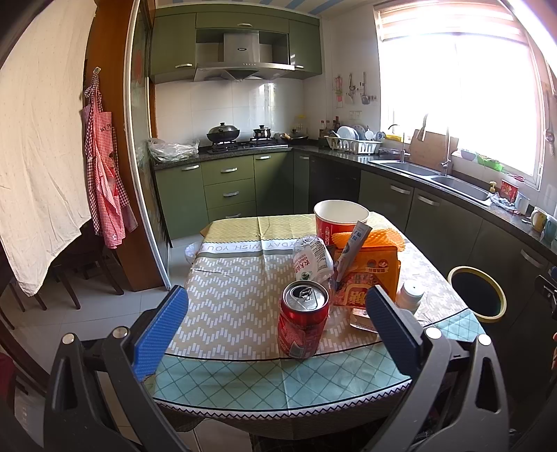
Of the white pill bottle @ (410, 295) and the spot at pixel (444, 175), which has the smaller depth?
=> Should be the white pill bottle @ (410, 295).
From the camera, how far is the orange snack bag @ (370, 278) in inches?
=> 12.3 in from the camera.
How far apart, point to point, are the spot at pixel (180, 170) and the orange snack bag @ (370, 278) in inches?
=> Approximately 66.6 in.
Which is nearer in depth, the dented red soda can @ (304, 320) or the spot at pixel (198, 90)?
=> The dented red soda can @ (304, 320) is nearer the lens.
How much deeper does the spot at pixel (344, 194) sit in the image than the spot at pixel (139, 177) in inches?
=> By about 13.5 in.
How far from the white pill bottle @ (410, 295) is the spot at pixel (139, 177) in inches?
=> Approximately 54.6 in.
